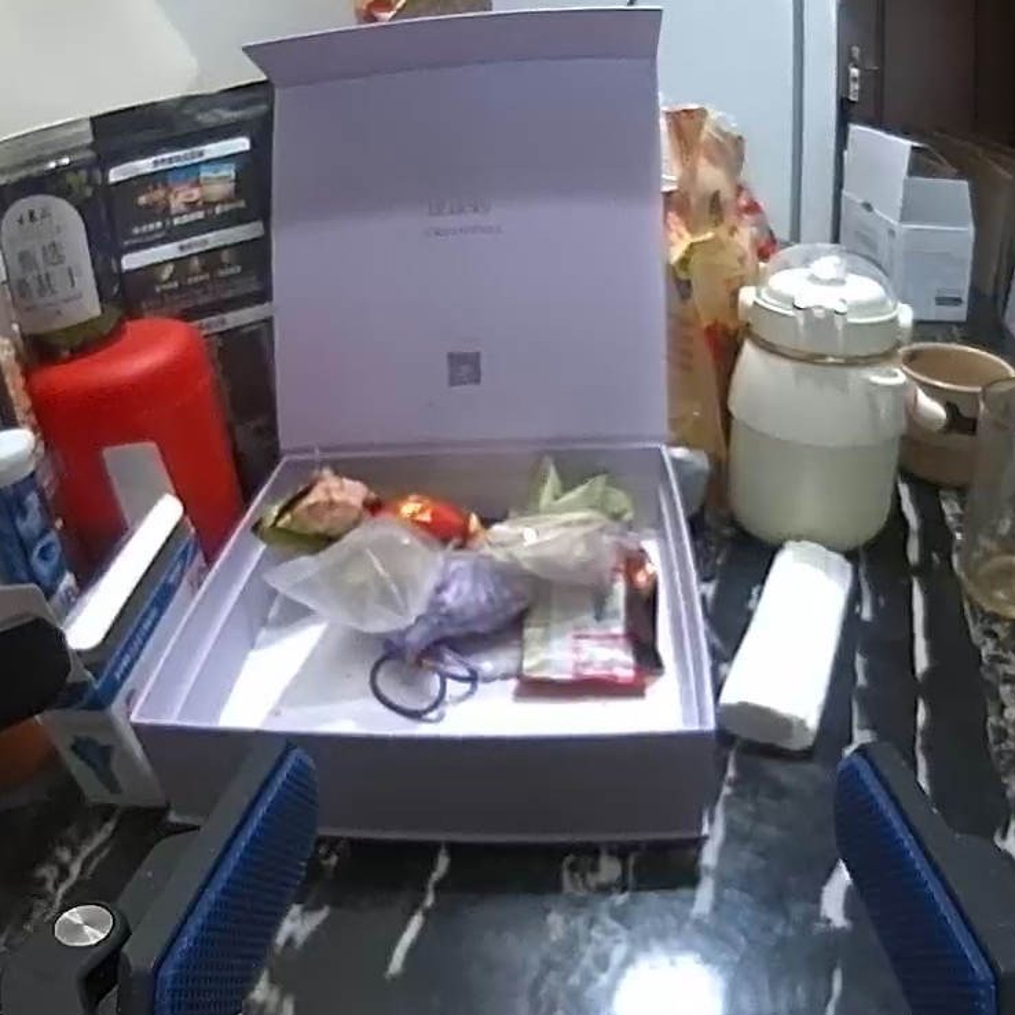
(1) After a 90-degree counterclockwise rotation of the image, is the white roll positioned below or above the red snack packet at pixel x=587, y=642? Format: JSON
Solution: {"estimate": "above"}
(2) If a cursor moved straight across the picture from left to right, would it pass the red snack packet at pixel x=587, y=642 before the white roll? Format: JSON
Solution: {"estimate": "yes"}
